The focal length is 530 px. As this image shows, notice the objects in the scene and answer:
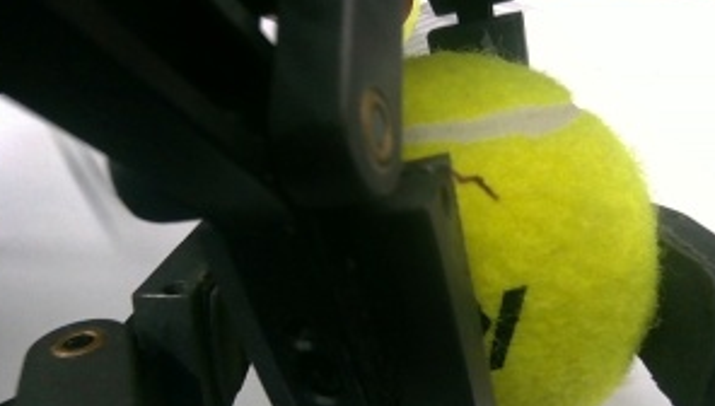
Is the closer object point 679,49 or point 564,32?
point 679,49

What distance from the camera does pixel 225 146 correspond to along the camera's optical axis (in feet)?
0.121

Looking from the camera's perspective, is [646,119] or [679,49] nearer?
[646,119]

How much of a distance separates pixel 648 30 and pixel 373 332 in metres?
0.357

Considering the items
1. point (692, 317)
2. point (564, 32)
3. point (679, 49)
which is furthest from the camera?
point (564, 32)

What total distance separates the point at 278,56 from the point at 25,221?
0.253 metres

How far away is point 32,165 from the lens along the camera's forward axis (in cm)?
28.6

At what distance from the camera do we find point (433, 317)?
0.049 metres

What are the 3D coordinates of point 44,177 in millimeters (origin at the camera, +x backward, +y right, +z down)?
(-274, -155, -12)

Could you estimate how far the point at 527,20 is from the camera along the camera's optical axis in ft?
1.197

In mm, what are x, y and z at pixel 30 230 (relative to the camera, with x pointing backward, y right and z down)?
(-239, -142, 12)

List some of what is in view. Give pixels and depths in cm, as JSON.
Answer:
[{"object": "tennis ball", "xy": [539, 257], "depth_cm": 5.0}]

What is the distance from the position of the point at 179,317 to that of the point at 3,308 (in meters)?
0.173

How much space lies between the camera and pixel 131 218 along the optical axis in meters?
0.237

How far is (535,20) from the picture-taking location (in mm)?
363

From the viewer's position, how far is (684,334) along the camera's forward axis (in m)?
0.068

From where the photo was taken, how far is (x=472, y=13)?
0.350ft
